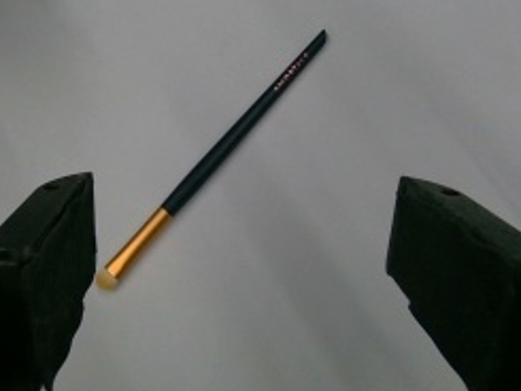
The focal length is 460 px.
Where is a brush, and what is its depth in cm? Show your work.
Location: (215, 162)
Endpoints: (100, 287), (324, 31)
Apparent size = √((324 − 100)² + (287 − 31)²) = 340 px
Physical size ≈ 15.4 cm
Depth = focal length × physical size ÷ apparent size = 460 × 15.4 ÷ 340 = 20.8 cm
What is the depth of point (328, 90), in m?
0.211
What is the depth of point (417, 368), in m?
0.177
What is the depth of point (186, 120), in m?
0.218
